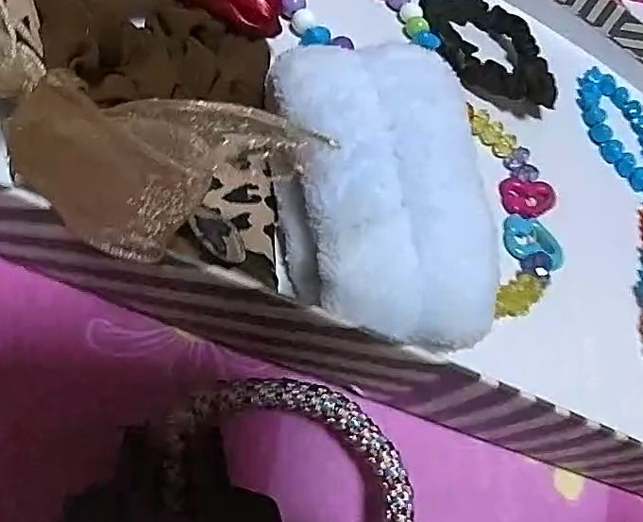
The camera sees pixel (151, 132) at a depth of 3.5 inches.
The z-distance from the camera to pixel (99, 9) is 5.3 inches.
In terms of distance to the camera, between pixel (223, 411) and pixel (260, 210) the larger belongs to pixel (260, 210).
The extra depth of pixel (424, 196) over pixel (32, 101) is 1.1 inches.
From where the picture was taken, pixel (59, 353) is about 4.9 inches away.
